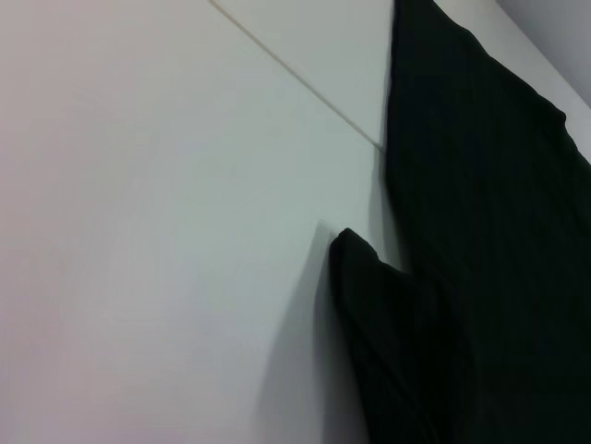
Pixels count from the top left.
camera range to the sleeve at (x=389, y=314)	26 cm
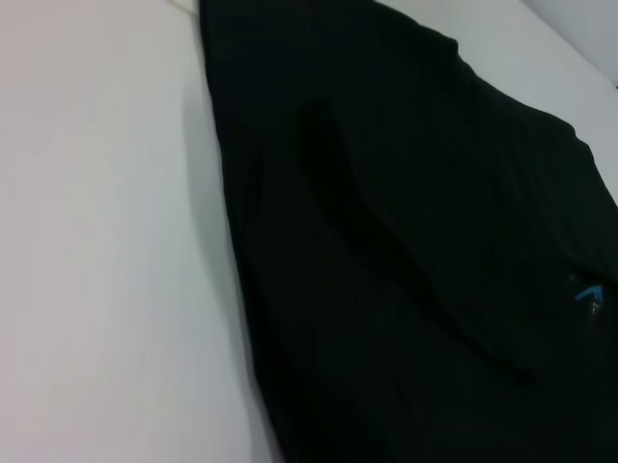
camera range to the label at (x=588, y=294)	44 cm
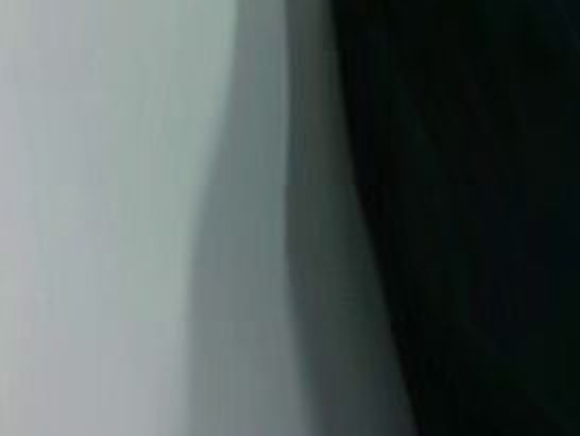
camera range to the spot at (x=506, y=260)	24 cm
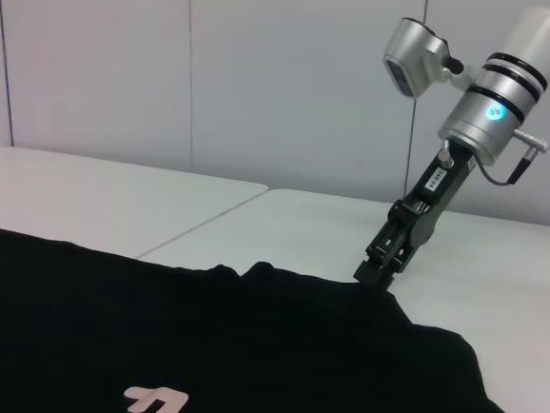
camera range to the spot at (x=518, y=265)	64 cm
